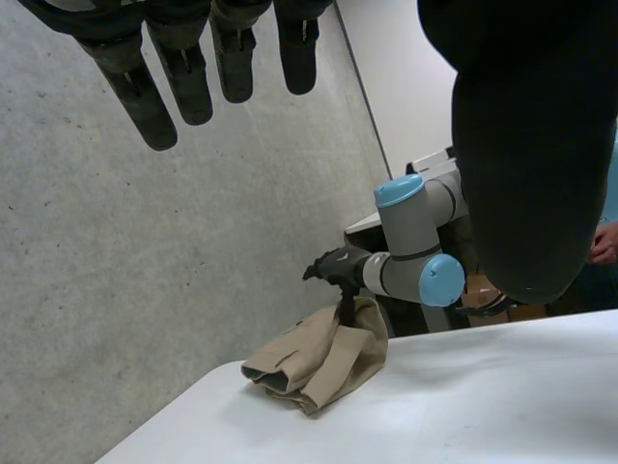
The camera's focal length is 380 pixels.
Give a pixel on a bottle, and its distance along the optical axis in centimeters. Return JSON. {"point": null, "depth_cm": null}
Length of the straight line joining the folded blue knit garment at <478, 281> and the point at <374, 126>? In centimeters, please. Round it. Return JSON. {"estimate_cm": null}
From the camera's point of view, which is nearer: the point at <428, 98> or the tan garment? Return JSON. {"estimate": "tan garment"}
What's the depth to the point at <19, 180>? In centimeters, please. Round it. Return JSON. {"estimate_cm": 64}
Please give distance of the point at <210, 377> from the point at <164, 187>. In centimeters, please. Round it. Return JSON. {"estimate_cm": 46}
